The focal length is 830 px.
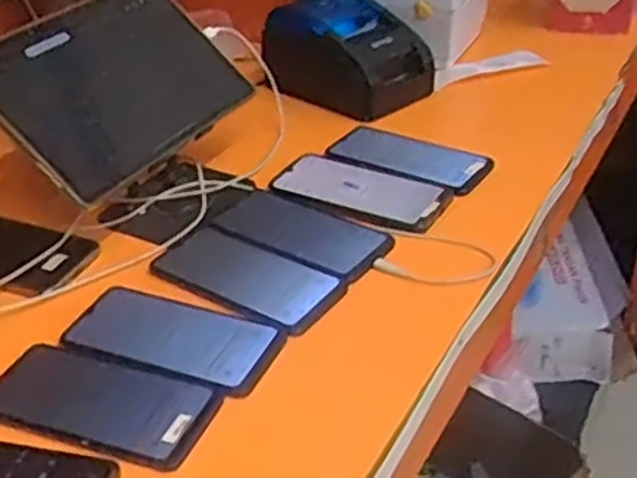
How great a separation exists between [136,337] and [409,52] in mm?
560

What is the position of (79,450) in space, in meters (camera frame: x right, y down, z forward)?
(-0.156, 0.139, 0.552)

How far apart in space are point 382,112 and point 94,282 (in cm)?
46.7

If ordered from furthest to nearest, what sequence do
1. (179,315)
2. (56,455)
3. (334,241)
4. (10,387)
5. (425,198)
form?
(425,198) > (334,241) > (179,315) > (10,387) > (56,455)

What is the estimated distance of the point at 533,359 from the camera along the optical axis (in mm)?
1522

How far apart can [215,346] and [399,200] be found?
10.83 inches

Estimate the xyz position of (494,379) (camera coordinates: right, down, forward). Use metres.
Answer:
(0.296, 0.235, 1.392)

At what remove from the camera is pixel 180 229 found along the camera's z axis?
2.572 feet

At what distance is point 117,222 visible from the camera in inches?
30.94

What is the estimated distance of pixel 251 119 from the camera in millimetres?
984

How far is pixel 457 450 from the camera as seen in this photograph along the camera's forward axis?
1238 millimetres

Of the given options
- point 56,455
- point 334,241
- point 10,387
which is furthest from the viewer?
point 334,241

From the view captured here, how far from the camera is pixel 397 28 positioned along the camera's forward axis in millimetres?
1010

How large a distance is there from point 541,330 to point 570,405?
0.283 m

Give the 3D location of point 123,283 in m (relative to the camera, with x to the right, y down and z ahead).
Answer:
(-0.160, 0.037, 0.693)

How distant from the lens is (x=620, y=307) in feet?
5.520

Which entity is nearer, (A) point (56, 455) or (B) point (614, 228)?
(A) point (56, 455)

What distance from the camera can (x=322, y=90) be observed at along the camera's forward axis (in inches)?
39.08

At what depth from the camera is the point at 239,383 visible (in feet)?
1.957

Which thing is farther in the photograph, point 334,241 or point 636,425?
point 636,425

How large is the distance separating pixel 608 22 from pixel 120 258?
2.915 ft

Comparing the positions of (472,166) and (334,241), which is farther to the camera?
(472,166)

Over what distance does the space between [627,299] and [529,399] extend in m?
0.398
